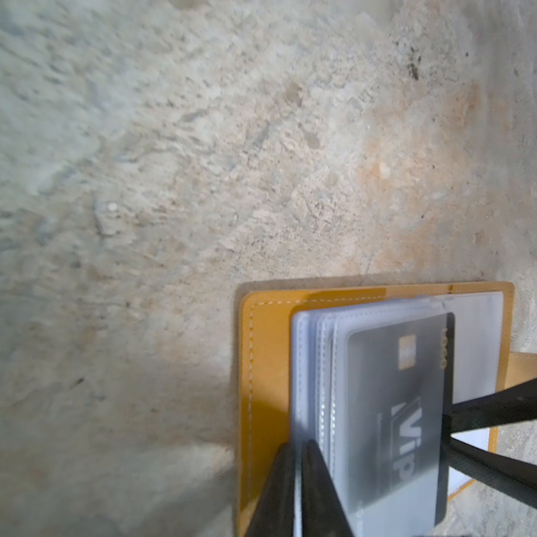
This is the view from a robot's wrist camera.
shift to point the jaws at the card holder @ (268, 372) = Left 0.009 m, then up 0.026 m
